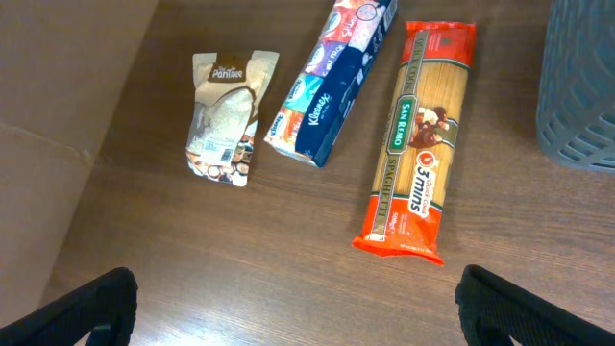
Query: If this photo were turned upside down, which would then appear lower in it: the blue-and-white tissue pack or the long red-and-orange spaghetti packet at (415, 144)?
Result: the blue-and-white tissue pack
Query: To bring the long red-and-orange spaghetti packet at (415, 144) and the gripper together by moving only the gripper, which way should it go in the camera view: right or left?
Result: right
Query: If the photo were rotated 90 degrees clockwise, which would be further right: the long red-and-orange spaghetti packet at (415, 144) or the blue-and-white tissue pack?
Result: the blue-and-white tissue pack
